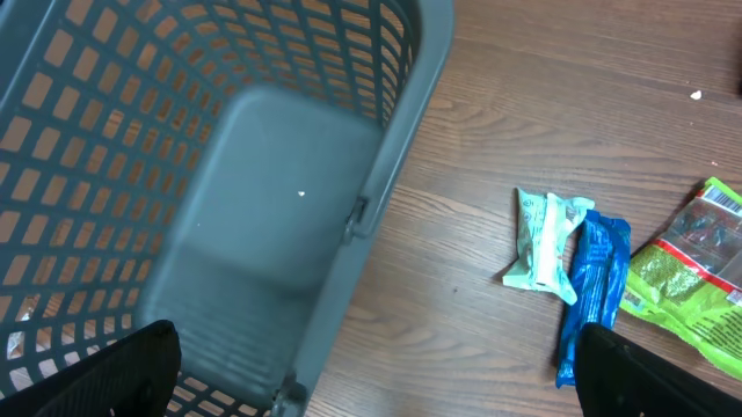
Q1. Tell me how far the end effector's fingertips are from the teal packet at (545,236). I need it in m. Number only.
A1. 0.363

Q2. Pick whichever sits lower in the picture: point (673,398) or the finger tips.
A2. point (673,398)

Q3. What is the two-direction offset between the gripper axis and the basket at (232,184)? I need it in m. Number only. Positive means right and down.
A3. [-0.177, 0.108]

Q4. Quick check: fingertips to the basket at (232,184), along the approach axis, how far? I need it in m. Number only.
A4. 0.369

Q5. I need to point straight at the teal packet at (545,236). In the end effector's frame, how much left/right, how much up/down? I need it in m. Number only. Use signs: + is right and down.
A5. [0.187, 0.133]

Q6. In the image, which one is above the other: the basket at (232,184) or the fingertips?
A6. the basket at (232,184)

